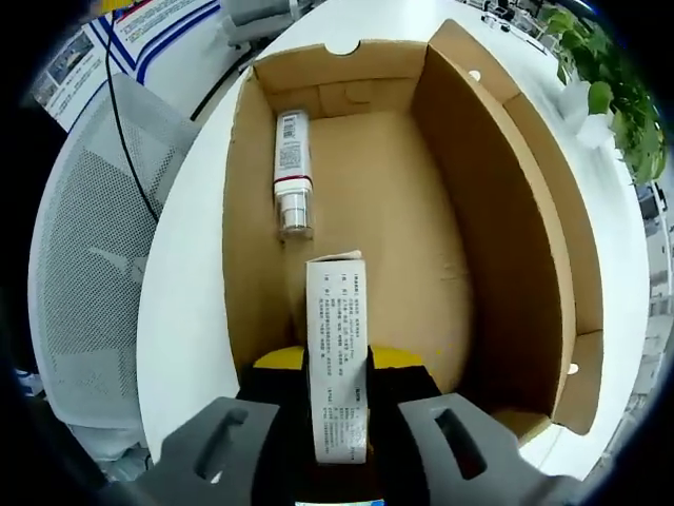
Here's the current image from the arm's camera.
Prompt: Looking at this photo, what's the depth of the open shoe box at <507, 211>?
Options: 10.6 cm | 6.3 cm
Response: 10.6 cm

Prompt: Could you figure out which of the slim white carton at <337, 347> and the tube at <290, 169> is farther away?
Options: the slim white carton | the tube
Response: the tube

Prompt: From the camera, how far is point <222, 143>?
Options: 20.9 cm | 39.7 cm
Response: 20.9 cm

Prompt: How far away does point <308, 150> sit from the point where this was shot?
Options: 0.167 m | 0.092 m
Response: 0.167 m

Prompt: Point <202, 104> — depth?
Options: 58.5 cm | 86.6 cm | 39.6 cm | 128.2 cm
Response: 128.2 cm

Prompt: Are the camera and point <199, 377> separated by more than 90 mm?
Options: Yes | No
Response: Yes

